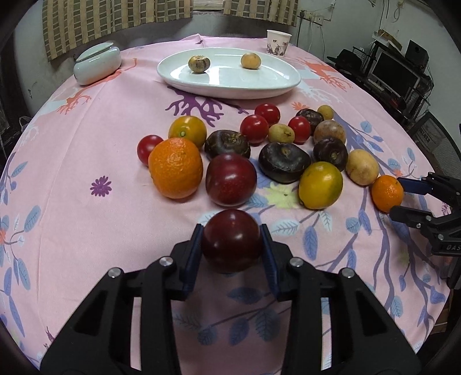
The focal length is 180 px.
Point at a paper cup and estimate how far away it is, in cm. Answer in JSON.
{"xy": [278, 42], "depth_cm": 35.8}
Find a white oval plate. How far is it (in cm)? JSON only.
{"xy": [230, 92], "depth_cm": 19.4}
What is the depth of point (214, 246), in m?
0.093
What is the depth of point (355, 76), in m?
0.818
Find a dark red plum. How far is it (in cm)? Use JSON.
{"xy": [230, 239], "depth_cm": 9.2}
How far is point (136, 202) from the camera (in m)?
0.135
